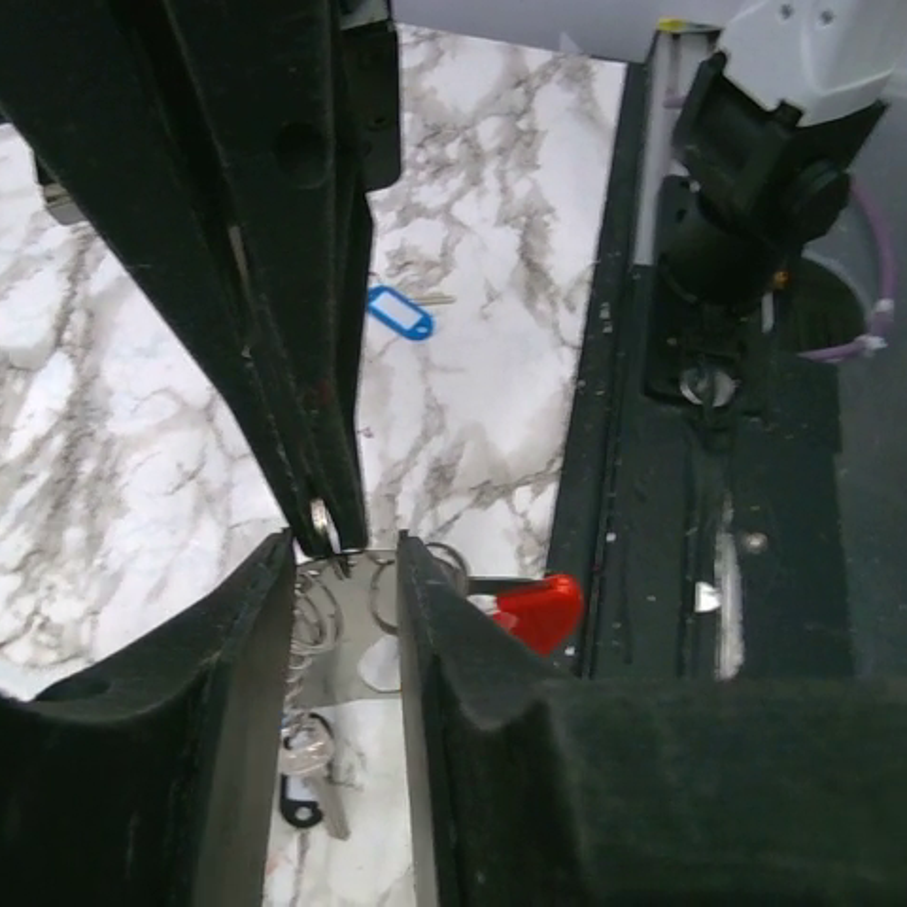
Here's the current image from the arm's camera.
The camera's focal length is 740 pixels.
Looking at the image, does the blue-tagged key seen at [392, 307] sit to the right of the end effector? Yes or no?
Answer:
yes
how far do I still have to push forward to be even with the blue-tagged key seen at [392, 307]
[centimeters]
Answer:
28.9 cm
